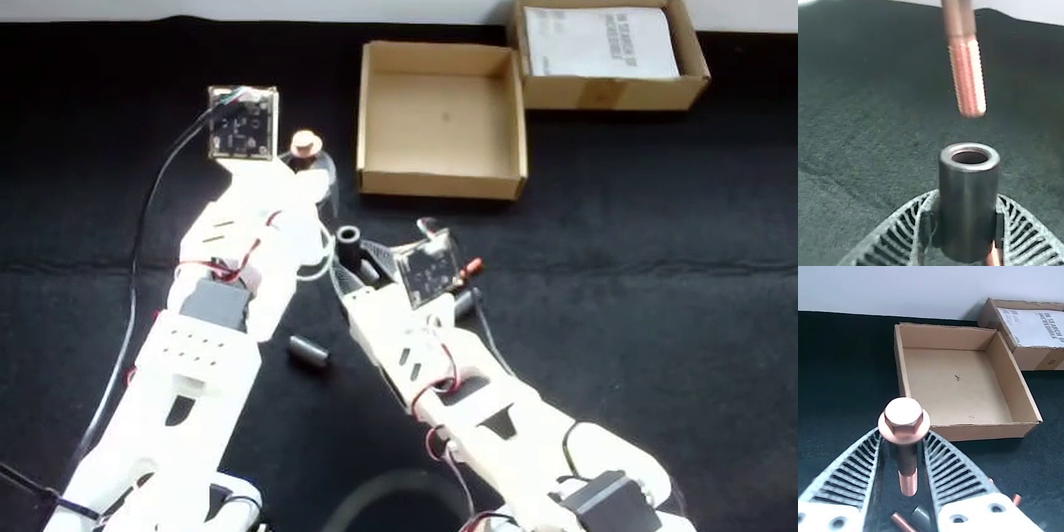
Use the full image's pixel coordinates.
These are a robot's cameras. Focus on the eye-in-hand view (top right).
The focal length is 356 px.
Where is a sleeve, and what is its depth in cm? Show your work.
Position in the image: (969, 199)
Edge pixels: (962, 262), (970, 142)
Size in pixels = sqrt((970 - 962)^2 + (262 - 142)^2) = 120 px
Real size: about 4.0 cm
Depth = focal length * real size / size in pixels = 356 * 4.0 / 120 = 11.9 cm
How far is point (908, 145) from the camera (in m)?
0.285
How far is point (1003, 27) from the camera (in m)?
0.440
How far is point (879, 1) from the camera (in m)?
0.556
